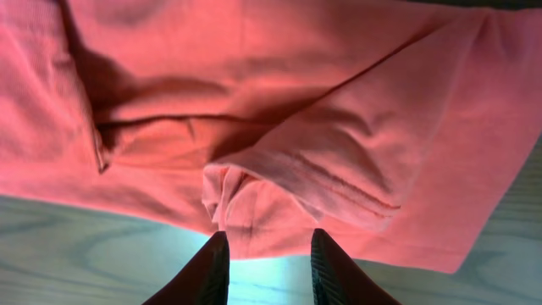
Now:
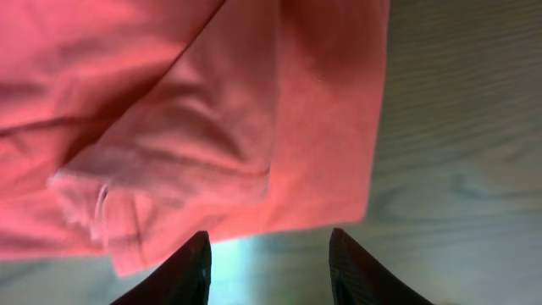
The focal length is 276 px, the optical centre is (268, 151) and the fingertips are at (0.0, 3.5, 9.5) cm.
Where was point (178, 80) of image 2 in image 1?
[337, 106]
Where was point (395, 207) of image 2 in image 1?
[487, 271]
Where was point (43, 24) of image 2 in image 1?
[244, 40]
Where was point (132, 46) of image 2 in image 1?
[309, 70]
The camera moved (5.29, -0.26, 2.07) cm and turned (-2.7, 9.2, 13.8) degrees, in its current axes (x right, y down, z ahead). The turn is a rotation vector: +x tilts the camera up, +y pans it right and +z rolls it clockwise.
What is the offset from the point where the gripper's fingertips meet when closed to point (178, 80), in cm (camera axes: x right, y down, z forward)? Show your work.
Same point in image 1: (337, 106)
Lens distortion: small
Without the rotation = (337, 106) rotated by (2.7, -9.2, -13.8) degrees = (278, 84)
Parallax in x = 278 - 178 = 100 px
Pixels from centre = 278 - 268 = 10 px
Depth = (focal length * move right - pixels from centre * move ahead) / parallax = (276 * 5.29 - 10 * 2.07) / 100 = (1460.04 - 20.7) / 100 = 1439.34 / 100 = 14.4 cm
Right of the camera = (x - centre x) * depth / focal length = (178 - 268) * 14.4 / 276 = -4.7 cm
Down from the camera = (y - centre y) * depth / focal length = (80 - 151) * 14.4 / 276 = -3.7 cm
Offset = (right, down, depth) - fingertips = (-4.7, -3.7, 14.4) - (0.0, 3.5, 9.5) = (-4.7, -7.2, 4.9) cm
Is that point where the fingertips would close? no
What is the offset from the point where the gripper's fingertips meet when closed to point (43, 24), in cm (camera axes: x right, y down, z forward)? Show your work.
Same point in image 1: (244, 40)
Lens distortion: small
Without the rotation = (244, 40) rotated by (2.7, -9.2, -13.8) degrees = (168, 35)
Parallax in x = 168 - 43 = 125 px
Pixels from centre = 168 - 268 = -100 px
Depth = (focal length * move right - pixels from centre * move ahead) / parallax = (276 * 5.29 - (-100) * 2.07) / 125 = (1460.04 - (-207)) / 125 = 1667.04 / 125 = 13.3 cm
Right of the camera: about -11.0 cm
Down from the camera: about -6.2 cm
Offset = (right, down, depth) - fingertips = (-11.0, -6.2, 13.3) - (0.0, 3.5, 9.5) = (-11.0, -9.7, 3.8) cm
Is that point where the fingertips would close? no
